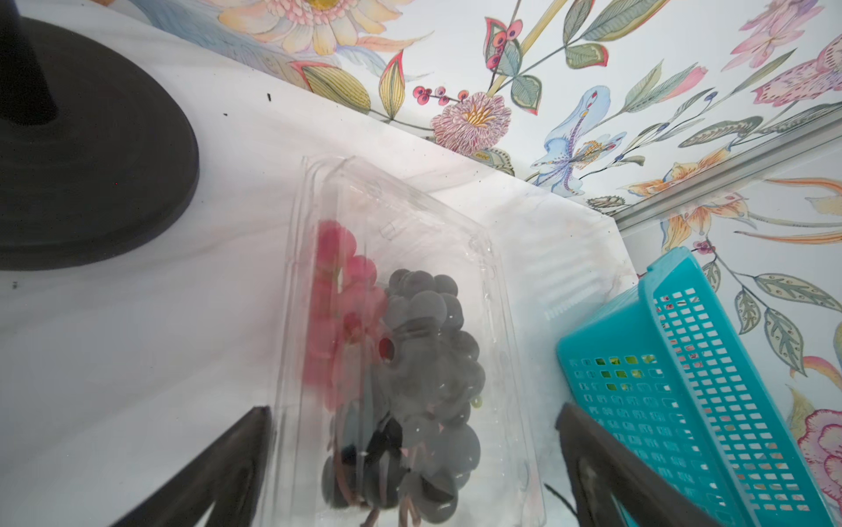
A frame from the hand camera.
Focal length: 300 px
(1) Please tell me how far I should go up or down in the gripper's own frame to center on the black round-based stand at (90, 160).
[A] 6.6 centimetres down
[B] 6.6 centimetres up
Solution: [B] 6.6 centimetres up
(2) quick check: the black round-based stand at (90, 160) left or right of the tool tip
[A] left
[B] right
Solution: [A] left
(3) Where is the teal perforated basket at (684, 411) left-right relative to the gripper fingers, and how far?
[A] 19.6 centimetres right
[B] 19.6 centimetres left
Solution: [A] 19.6 centimetres right
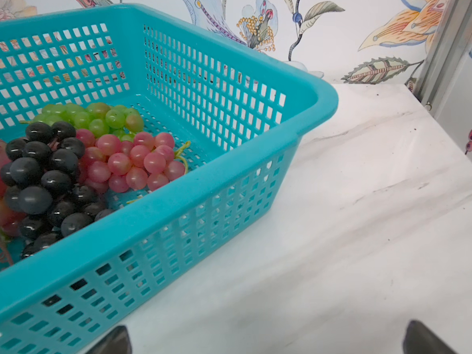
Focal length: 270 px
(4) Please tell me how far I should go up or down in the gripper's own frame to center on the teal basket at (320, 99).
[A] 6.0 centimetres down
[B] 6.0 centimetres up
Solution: [B] 6.0 centimetres up
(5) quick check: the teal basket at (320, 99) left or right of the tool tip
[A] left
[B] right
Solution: [B] right
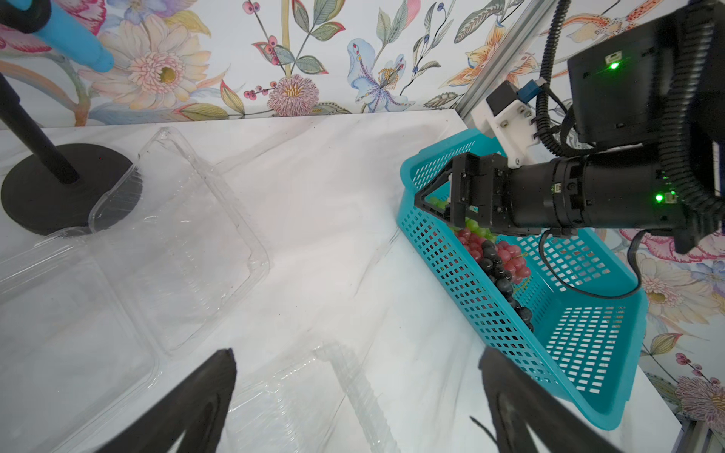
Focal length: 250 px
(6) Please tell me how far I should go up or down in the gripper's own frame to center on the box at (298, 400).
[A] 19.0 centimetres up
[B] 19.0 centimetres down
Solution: [B] 19.0 centimetres down
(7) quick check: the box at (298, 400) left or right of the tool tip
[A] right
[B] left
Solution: [B] left
